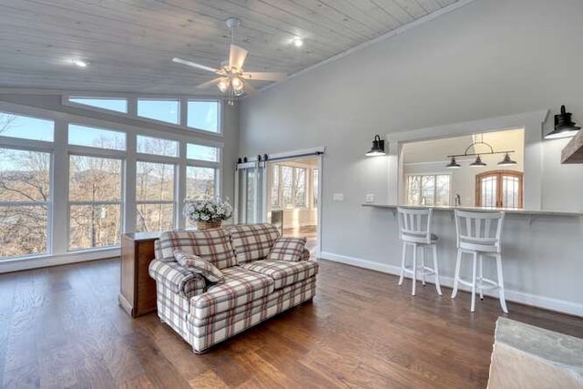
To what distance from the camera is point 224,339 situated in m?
2.29

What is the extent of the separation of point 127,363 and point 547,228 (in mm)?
4450

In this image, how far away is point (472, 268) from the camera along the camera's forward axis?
365cm

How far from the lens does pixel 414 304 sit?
3199mm

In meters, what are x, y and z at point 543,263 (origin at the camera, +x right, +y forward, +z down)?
(2.96, 3.17, 0.81)

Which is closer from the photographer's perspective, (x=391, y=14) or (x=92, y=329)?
(x=92, y=329)

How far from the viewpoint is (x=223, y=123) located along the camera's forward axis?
7031 millimetres

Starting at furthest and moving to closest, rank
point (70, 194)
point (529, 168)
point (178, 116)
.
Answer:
point (178, 116) → point (70, 194) → point (529, 168)

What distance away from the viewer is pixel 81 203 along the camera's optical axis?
16.2 feet

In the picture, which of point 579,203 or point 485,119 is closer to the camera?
point 579,203

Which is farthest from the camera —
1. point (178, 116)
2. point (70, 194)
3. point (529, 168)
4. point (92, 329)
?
point (178, 116)

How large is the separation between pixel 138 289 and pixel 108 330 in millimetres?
417

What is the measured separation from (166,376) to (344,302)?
2.04 meters

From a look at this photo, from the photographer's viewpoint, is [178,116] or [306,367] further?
[178,116]

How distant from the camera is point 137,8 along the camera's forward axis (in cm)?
292

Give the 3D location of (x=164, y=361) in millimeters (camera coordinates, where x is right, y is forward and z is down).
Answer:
(-978, 2076, 1282)

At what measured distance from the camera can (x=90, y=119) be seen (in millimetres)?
4988

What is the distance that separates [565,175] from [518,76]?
1287 millimetres

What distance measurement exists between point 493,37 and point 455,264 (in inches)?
120

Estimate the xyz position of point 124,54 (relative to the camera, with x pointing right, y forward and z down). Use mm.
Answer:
(-2373, 3832, -1992)

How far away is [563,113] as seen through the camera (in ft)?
9.55

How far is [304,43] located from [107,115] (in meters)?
3.96

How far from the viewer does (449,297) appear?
3.43 metres
